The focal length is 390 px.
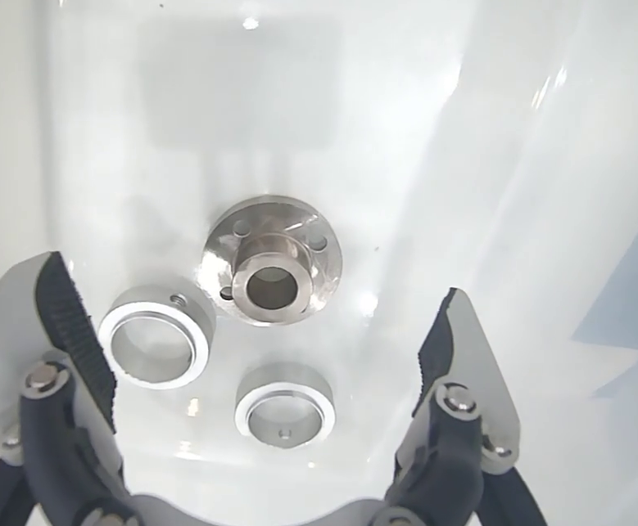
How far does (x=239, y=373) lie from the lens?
0.189 m

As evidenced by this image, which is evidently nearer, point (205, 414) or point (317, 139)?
point (317, 139)

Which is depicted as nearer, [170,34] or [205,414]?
[170,34]

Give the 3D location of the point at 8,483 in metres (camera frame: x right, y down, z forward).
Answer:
(-0.061, 0.044, 0.065)

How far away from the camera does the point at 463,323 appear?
11.2 cm

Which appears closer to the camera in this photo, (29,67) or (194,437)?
(29,67)

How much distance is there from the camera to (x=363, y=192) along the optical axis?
0.512ft

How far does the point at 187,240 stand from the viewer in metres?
0.156

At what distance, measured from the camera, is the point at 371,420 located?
21.0 centimetres

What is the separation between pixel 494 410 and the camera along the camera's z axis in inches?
3.53

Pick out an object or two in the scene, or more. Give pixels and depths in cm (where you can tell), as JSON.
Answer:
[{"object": "wide ring collar", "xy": [156, 334]}, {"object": "smaller ring", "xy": [286, 407]}, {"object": "flanged hub", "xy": [273, 273], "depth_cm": 14.6}]

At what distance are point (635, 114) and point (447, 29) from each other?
0.078 meters

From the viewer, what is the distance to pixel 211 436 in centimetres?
20.7

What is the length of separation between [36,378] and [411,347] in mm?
158

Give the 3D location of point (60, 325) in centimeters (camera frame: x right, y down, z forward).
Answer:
(-6.3, 1.5, 8.6)

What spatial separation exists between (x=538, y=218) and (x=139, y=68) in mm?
160

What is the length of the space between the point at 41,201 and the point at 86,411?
0.351 feet

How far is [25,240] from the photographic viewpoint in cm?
14.7
